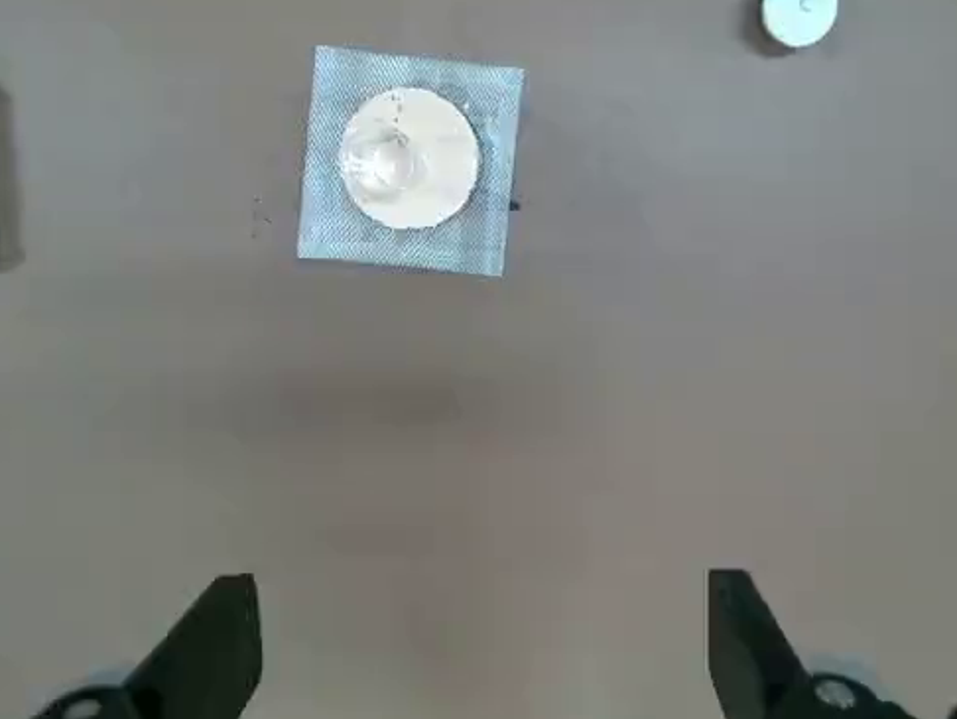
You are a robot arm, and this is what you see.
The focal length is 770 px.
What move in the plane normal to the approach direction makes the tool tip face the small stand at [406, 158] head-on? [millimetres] Roughly 67 mm left and 108 mm up.
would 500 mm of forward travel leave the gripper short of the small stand No.
